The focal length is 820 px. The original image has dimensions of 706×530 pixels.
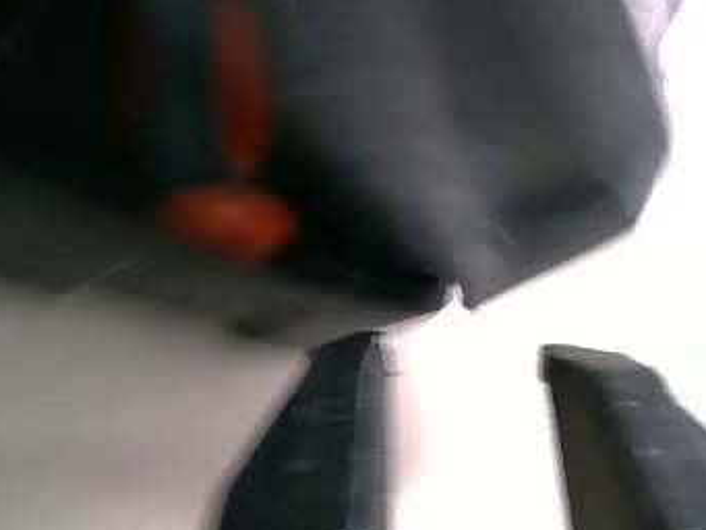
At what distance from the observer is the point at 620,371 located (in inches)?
3.50

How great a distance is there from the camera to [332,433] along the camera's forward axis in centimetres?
7.9

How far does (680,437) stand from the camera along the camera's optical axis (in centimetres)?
7.6

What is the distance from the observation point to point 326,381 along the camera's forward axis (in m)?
0.093

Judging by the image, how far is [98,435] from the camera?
0.366ft

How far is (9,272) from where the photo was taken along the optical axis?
113 mm

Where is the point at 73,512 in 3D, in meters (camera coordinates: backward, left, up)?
(-0.104, 0.036, -0.032)

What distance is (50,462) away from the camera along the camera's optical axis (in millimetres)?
105

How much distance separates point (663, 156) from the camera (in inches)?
5.17

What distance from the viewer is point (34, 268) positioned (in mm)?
112
